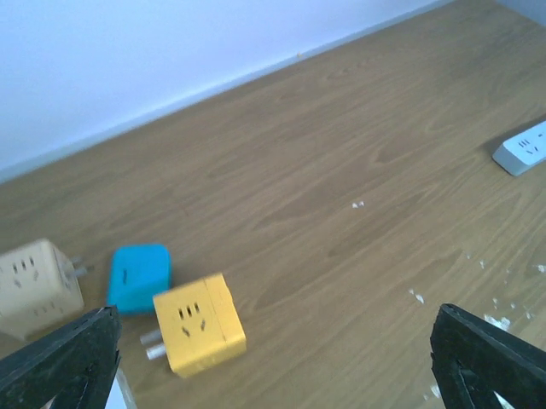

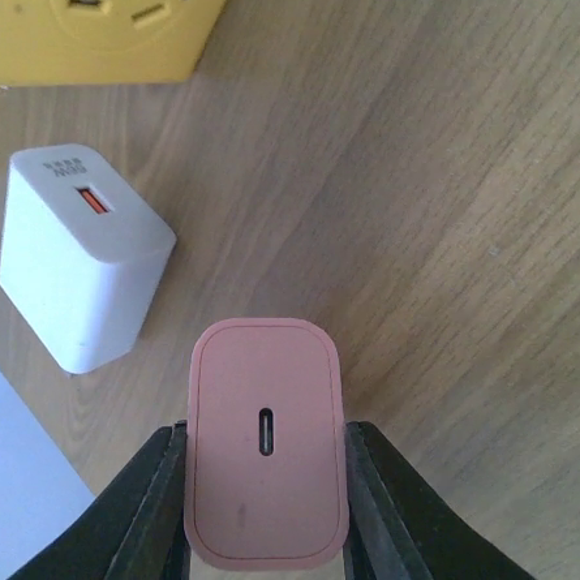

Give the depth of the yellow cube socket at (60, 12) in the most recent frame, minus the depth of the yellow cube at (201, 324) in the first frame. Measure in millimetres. -169
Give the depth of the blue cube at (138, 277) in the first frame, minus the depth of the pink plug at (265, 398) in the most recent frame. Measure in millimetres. 226
